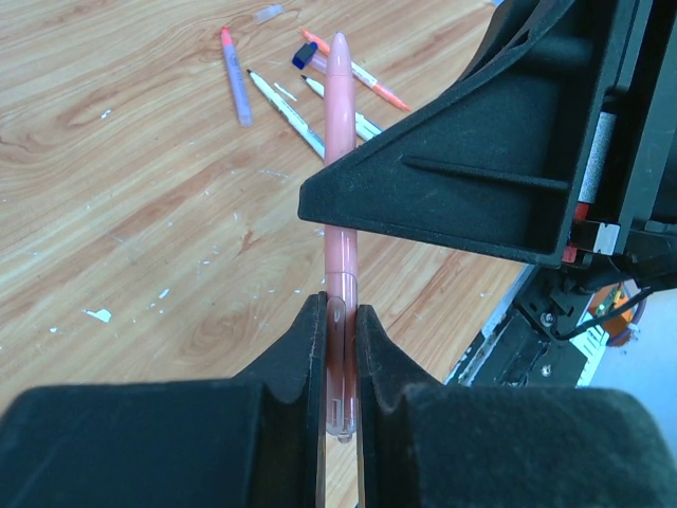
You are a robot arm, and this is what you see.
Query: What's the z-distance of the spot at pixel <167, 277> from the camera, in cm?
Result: The camera is 30.3cm from the spot at pixel <167, 277>.
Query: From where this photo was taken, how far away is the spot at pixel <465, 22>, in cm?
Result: Close to 53.7cm.
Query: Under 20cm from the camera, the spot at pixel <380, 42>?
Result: no
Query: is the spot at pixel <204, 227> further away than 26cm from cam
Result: yes
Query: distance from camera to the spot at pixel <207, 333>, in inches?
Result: Approximately 11.9in.
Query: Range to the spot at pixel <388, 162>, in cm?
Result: About 12.7cm.
